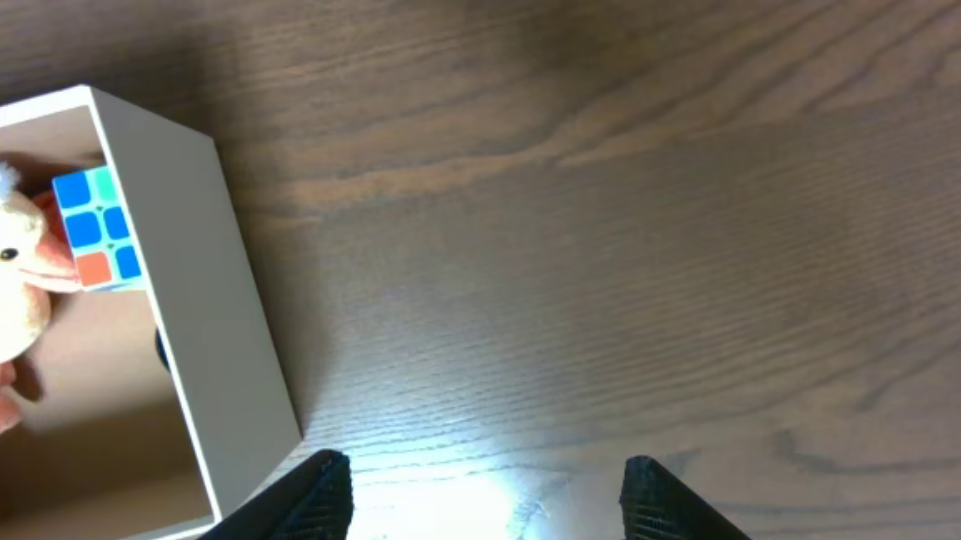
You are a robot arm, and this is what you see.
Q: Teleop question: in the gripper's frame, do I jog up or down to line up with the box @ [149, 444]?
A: down
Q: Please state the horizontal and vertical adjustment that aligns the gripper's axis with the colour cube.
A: left: 18.7 cm / up: 0.5 cm
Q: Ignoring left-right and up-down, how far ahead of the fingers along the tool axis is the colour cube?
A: roughly 17.6 cm
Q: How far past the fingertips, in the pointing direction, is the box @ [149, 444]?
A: roughly 18.1 cm
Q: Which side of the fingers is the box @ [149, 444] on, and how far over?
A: left: 20.0 cm
